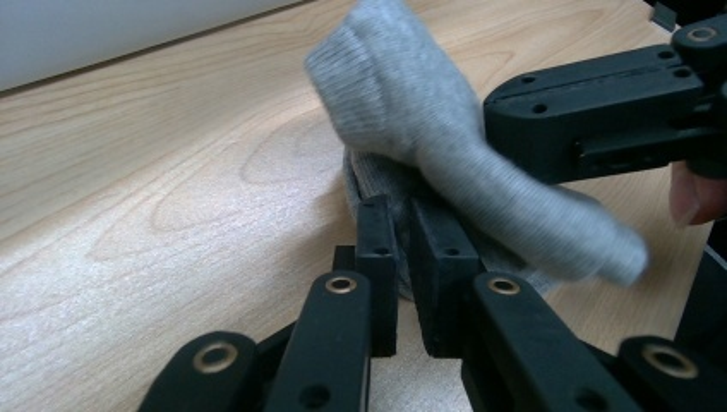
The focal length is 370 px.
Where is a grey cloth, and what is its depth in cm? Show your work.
Position in the image: (395, 90)
Edge pixels: (319, 46), (552, 277)
Size in the image = √((552 − 319)² + (277 − 46)²) = 328 px
Actual size ≈ 7.1 cm
Distance from the camera = focal length × actual size / size in the image = 370 × 7.1 / 328 = 8.0 cm
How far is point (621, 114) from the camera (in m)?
0.075
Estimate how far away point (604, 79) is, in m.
0.079
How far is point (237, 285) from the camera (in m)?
0.100
